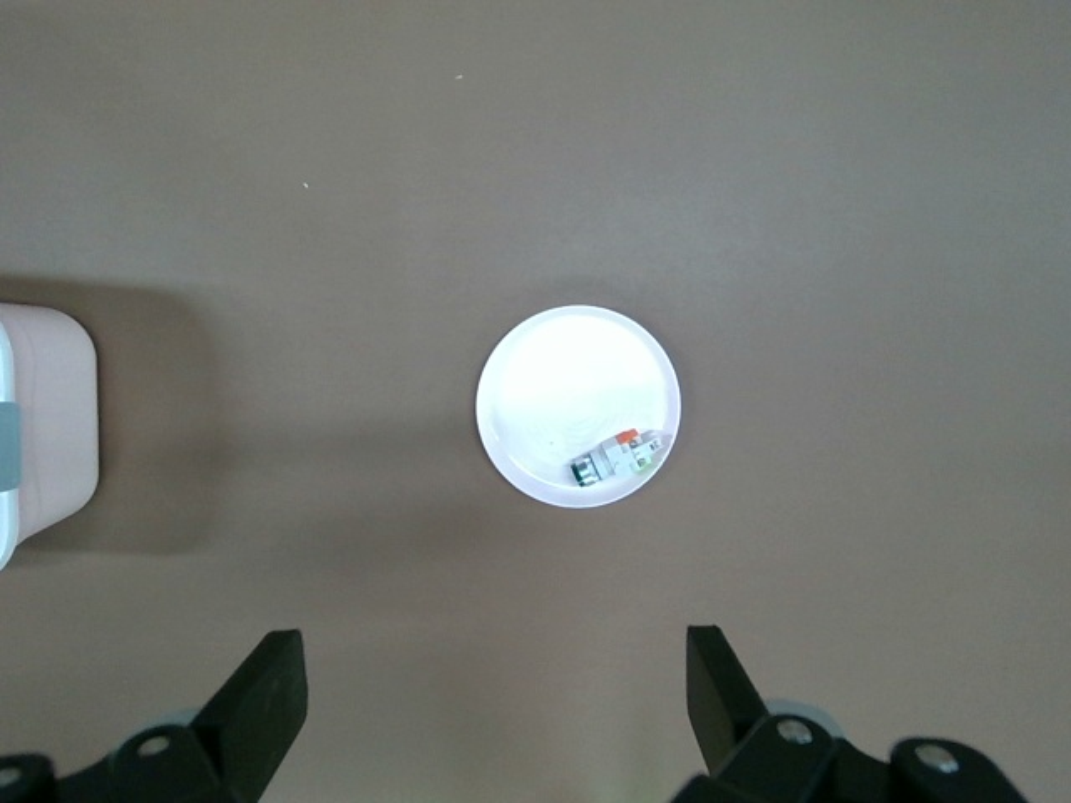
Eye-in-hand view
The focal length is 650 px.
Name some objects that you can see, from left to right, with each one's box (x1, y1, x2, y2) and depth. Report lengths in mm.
- white plastic container: [0, 303, 99, 569], 525 mm
- white round plate: [475, 306, 681, 509], 598 mm

